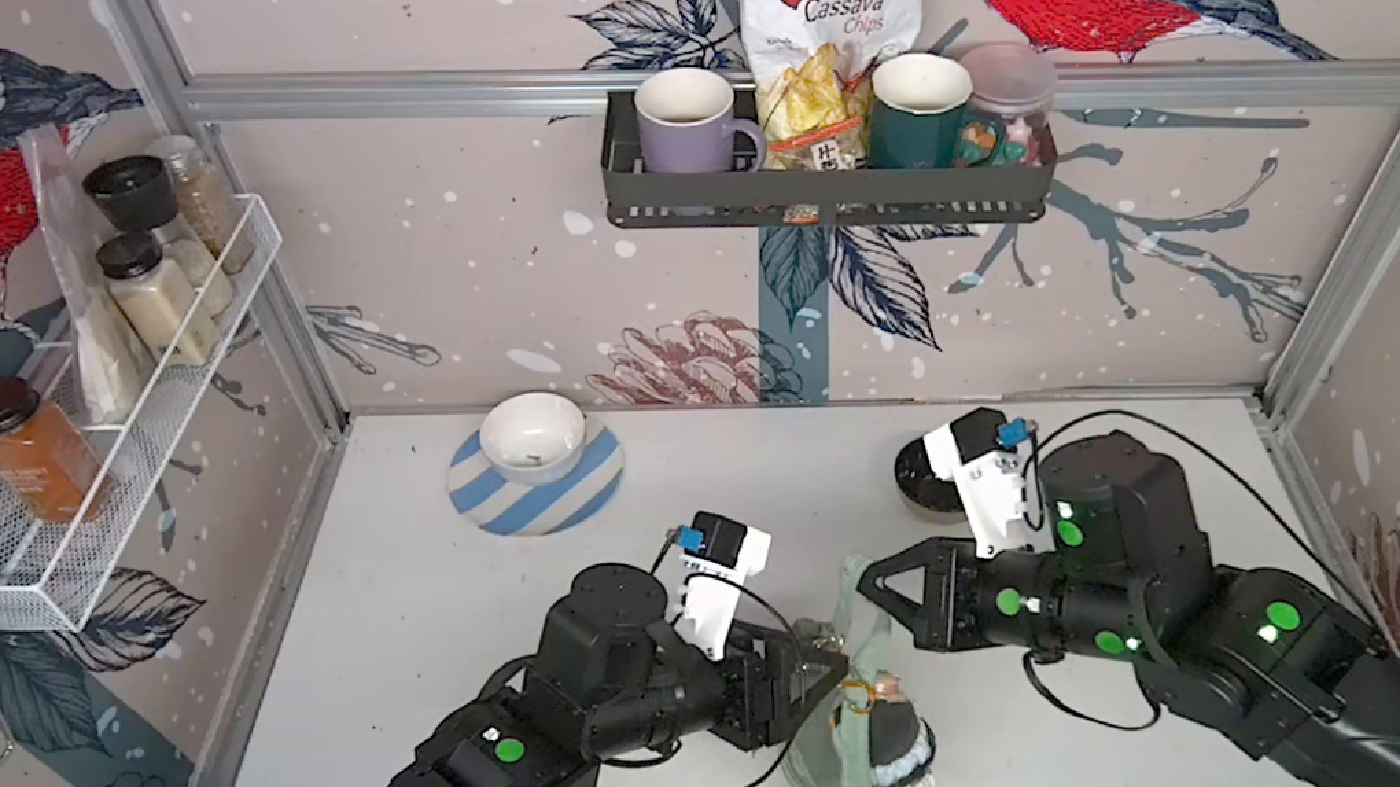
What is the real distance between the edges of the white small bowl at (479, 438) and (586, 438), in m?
0.120
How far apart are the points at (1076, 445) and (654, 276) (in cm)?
72.7
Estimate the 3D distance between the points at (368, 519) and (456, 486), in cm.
10.2
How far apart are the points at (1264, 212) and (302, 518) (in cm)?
116.3
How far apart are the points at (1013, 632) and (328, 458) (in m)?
0.984
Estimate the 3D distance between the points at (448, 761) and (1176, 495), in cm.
40.8
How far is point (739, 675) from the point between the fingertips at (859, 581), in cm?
10.9
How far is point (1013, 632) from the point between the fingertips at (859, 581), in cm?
12.8
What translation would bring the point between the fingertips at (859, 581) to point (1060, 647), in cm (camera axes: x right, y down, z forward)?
10.2, 2.7, -11.2
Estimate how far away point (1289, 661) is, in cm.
47.1
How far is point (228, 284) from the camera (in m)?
0.880
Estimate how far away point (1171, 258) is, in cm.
115.9
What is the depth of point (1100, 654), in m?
0.556
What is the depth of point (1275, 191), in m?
1.082
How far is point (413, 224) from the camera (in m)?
1.090
